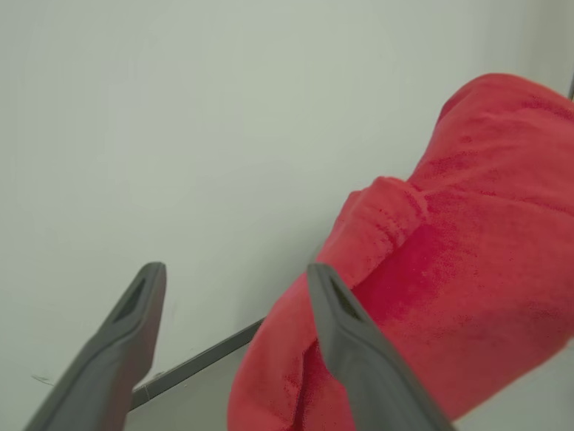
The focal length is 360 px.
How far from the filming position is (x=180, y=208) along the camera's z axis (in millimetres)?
671

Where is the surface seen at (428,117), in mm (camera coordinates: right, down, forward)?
(377, -261, 1021)

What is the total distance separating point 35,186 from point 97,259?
0.163 meters

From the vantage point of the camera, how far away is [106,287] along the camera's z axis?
0.630 metres

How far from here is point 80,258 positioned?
1.913ft

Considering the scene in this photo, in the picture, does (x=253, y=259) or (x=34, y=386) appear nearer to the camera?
(x=34, y=386)

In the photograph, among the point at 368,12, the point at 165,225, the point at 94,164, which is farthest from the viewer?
the point at 368,12

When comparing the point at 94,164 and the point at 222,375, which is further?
the point at 222,375

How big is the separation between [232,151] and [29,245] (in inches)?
15.34

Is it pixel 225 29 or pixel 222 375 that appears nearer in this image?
pixel 225 29

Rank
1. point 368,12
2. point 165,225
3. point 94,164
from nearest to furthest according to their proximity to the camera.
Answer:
point 94,164 → point 165,225 → point 368,12

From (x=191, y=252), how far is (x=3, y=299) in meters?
0.334

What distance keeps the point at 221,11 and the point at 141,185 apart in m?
0.323

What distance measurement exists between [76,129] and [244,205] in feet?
1.164

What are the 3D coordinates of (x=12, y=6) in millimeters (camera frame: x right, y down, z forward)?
(-353, -273, 421)

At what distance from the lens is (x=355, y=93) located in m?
0.849

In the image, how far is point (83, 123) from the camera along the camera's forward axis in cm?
52.1

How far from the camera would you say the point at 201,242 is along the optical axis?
28.60 inches

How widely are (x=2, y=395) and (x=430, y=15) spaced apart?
1.219 m

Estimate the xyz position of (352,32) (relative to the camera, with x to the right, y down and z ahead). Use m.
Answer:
(0.137, -0.384, 0.784)

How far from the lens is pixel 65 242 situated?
0.560 m

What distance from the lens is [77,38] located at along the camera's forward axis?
0.481 meters

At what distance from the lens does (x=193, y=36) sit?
58.0 centimetres
